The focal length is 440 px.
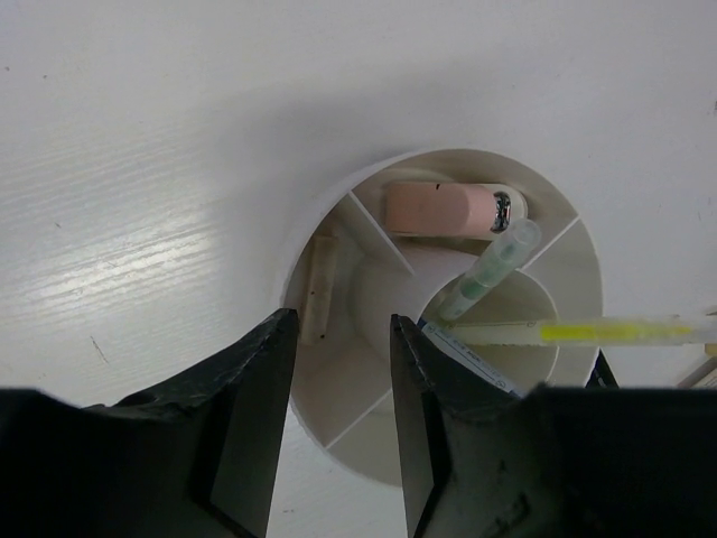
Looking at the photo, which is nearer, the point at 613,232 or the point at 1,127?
the point at 1,127

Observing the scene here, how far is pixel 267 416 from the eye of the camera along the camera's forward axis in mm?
107

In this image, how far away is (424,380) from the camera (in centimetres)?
8.8

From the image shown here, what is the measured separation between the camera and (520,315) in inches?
6.95

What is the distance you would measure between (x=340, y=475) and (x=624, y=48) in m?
0.34

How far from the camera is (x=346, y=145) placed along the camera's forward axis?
0.833ft

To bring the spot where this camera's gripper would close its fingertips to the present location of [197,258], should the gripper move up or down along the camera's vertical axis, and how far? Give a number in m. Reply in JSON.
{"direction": "up", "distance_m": 0.025}

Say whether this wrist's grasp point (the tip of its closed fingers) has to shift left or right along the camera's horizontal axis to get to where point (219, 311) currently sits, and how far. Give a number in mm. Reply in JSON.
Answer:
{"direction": "left", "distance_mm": 73}

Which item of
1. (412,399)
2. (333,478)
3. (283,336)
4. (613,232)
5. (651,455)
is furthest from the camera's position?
(613,232)

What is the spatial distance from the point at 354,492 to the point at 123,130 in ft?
0.84

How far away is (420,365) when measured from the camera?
3.80 inches

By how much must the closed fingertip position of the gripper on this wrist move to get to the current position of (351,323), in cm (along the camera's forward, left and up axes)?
(8.8, -0.2, -1.0)

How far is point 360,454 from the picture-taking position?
19.1 cm

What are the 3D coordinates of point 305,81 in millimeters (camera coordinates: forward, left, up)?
(243, 29, 106)

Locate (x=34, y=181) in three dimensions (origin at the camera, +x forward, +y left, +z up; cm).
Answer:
(21.9, 16.3, 4.6)

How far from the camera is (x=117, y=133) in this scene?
0.23 meters

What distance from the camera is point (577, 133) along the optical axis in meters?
0.29

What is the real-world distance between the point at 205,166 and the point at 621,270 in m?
0.29

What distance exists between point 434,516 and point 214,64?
236 mm

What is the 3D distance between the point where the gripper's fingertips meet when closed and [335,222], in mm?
84

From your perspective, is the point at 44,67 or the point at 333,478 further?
the point at 333,478

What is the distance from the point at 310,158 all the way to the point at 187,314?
0.11 metres

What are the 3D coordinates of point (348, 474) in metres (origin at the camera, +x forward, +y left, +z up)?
(0.286, 0.006, -0.132)

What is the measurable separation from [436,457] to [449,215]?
127mm

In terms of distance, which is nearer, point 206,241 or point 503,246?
point 503,246

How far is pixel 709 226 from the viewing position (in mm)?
328

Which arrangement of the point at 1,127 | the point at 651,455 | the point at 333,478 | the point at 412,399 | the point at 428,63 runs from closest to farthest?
1. the point at 651,455
2. the point at 412,399
3. the point at 1,127
4. the point at 428,63
5. the point at 333,478
